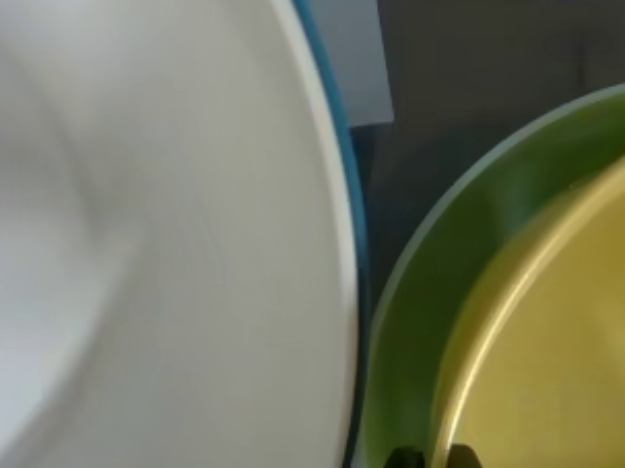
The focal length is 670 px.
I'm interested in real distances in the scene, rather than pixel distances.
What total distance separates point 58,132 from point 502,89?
96mm

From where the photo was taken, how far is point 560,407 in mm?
127

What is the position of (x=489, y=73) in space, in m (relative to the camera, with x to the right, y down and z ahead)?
(0.043, -0.039, 0.158)

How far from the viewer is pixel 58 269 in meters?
0.138

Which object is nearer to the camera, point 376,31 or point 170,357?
point 170,357

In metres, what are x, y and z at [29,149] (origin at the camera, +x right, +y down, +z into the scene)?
(-0.051, -0.016, 0.136)

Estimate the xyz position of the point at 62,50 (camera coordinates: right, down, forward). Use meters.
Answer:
(-0.043, -0.032, 0.128)

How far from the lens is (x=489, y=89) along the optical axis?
159 millimetres

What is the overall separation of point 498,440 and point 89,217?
0.291 feet

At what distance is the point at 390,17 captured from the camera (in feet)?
0.512

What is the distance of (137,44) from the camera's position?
4.75 inches

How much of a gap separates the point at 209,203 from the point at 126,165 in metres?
0.020

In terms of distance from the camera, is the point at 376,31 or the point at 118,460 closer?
the point at 118,460

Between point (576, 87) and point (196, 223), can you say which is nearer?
point (196, 223)

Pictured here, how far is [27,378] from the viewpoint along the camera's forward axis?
0.460 feet

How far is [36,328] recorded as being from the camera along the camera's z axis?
139mm

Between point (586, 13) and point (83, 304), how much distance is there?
131mm

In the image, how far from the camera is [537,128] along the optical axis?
15.5cm

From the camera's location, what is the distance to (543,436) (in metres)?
0.128

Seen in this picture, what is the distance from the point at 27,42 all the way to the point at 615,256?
0.115 metres
